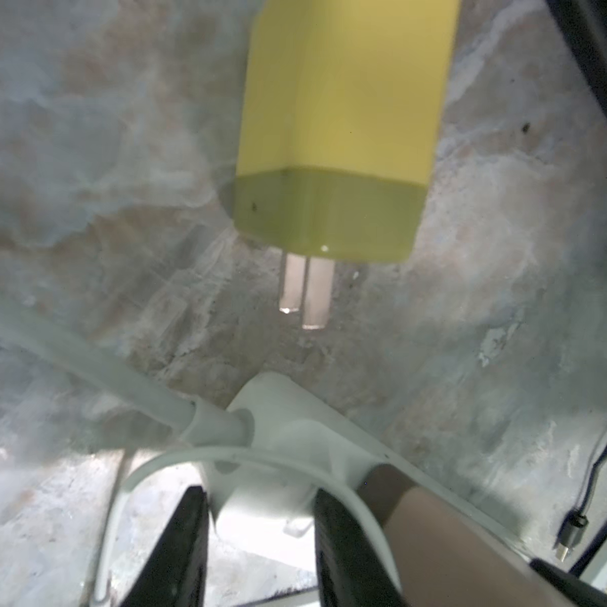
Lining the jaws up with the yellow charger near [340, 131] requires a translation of one centimetre to the right and nine centimetres up.
